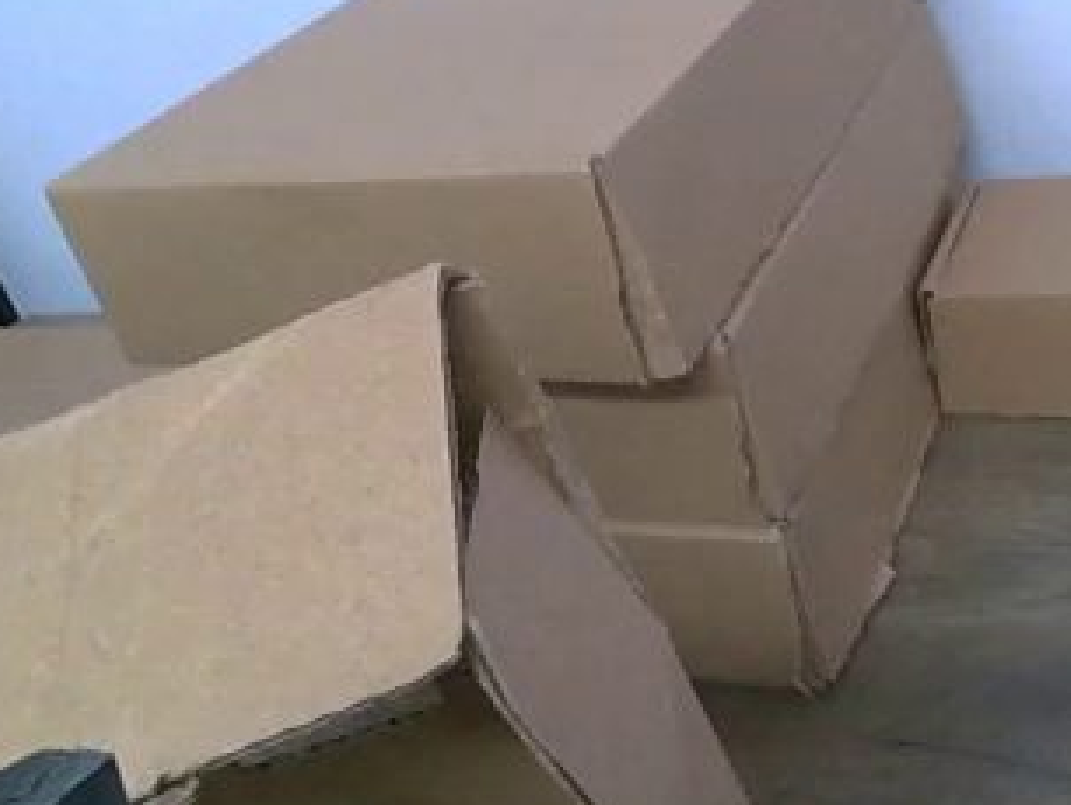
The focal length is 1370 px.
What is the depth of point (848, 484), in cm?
42.9
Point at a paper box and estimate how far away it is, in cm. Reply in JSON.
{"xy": [722, 449], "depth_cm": 37.1}
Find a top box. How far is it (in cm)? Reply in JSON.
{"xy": [582, 103], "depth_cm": 35.1}
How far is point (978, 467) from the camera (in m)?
0.488
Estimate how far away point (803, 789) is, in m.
0.382
